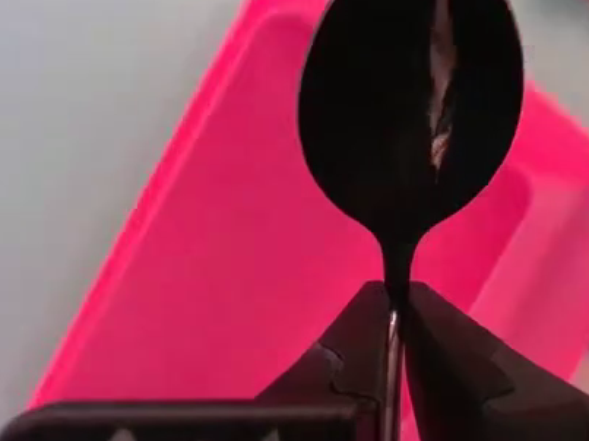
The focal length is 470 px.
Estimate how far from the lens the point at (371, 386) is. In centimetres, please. The z-distance from the camera to the point at (371, 386) is 6.0cm.
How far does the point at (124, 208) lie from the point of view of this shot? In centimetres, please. From the lens, the point at (124, 208) is about 19.8cm away.
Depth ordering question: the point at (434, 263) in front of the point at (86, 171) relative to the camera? no
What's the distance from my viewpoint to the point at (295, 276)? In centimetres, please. From the lens, the point at (295, 276) is about 22.1cm away.
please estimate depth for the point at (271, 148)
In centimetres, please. Along the camera's viewing axis, the point at (271, 148) is 20.3cm out.
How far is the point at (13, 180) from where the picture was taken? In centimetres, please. The point at (13, 180) appears at a camera distance of 18.8cm.
